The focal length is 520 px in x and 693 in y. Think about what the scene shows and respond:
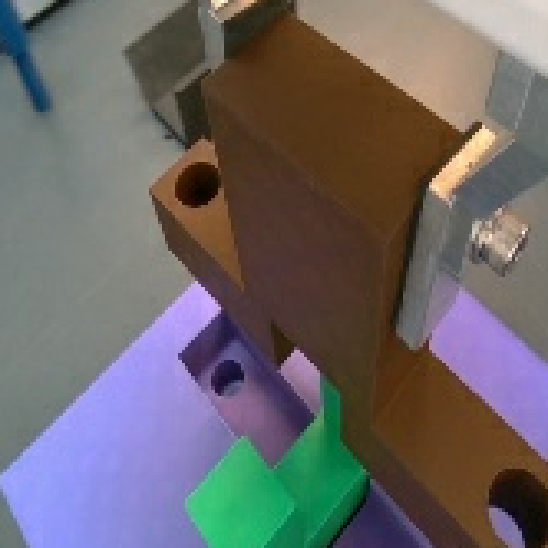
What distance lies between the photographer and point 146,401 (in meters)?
0.272

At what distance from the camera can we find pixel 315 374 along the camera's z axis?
268mm

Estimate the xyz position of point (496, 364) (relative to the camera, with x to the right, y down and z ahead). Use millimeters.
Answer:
(114, 35, 258)

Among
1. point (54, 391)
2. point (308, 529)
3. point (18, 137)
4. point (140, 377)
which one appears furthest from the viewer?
point (18, 137)

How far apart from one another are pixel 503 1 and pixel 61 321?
35.6 cm

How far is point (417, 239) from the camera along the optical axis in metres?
0.122

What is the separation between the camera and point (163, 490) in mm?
249

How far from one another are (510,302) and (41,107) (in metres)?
0.408

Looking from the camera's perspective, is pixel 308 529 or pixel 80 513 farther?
pixel 80 513

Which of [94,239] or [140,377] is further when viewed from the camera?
[94,239]

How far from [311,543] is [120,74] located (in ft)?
1.260

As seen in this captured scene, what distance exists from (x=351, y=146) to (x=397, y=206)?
18 mm

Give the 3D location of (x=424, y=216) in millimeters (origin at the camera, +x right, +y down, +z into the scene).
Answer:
(34, -10, 117)

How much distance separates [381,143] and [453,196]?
0.025 m

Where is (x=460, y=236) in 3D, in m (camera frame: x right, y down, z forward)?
(0.041, -0.006, 0.112)

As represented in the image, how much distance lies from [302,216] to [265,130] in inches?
0.74

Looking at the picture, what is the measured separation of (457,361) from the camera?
262 millimetres

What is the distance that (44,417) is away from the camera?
0.337m

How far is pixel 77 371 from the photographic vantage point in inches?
13.76

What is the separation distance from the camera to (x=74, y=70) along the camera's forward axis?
0.500 meters

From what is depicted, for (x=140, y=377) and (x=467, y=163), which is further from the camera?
(x=140, y=377)

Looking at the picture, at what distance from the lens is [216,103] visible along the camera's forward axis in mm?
144

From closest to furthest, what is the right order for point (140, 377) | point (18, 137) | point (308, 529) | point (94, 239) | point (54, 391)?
point (308, 529) < point (140, 377) < point (54, 391) < point (94, 239) < point (18, 137)
